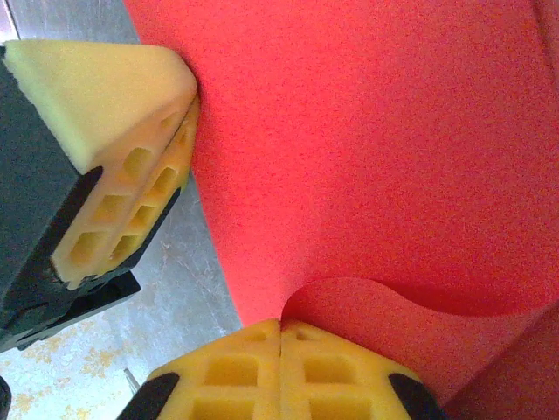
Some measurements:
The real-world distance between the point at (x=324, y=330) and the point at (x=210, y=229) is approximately 6 centimetres.
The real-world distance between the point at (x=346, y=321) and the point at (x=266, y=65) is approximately 6 centimetres.
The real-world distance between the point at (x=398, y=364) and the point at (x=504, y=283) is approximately 3 centimetres.
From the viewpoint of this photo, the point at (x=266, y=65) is 7 centimetres away.
